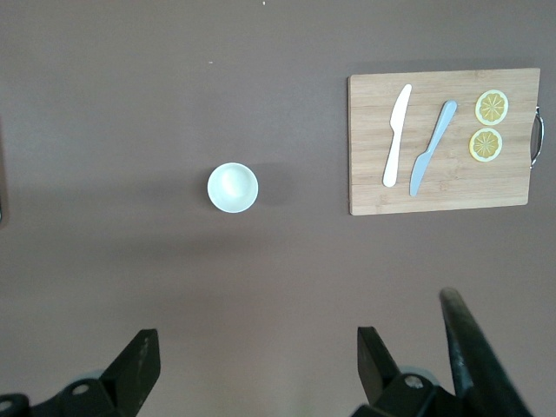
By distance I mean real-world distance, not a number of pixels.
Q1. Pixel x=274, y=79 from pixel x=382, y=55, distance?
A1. roughly 0.187 m

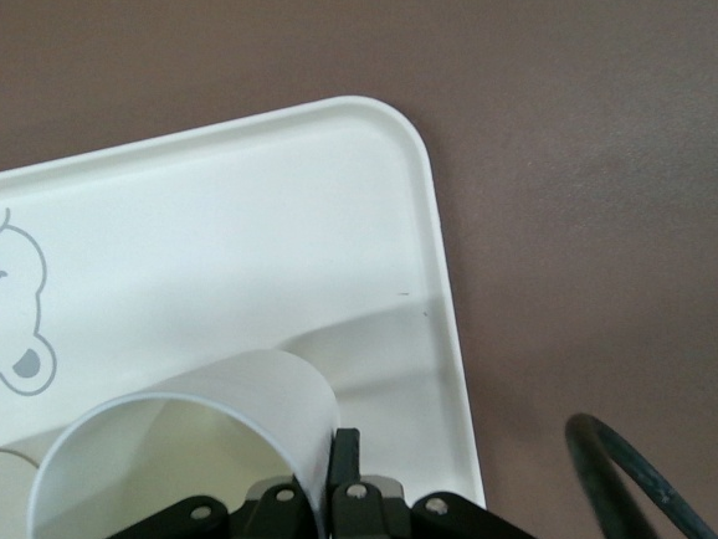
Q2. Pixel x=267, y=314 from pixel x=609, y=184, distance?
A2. roughly 0.155 m

